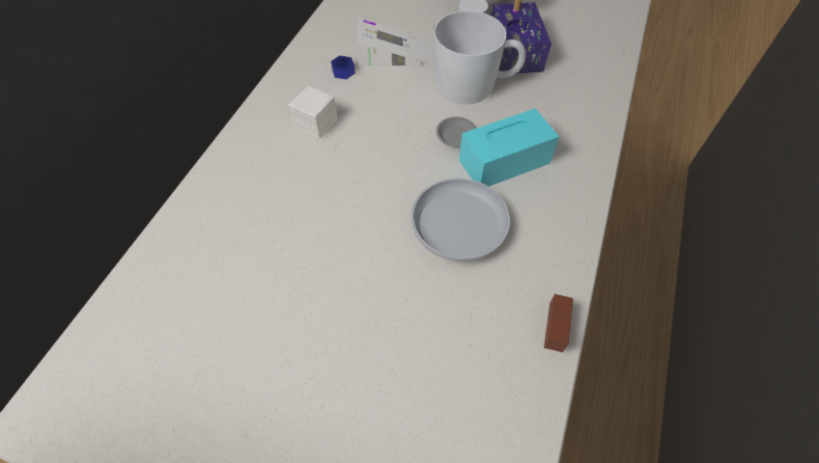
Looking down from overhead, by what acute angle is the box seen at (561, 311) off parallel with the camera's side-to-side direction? around 75°
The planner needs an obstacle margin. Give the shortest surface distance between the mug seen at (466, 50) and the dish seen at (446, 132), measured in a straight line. around 3.5 centimeters
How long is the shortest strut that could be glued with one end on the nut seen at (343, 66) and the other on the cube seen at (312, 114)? around 7.2 centimeters
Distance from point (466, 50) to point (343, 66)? around 18.9 centimeters
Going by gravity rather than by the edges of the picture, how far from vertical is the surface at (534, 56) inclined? around 0°
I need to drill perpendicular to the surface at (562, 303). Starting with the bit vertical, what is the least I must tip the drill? around 0°
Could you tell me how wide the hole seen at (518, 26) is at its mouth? around 3.4 centimeters
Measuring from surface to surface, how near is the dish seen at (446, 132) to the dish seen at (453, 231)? around 6.3 centimeters
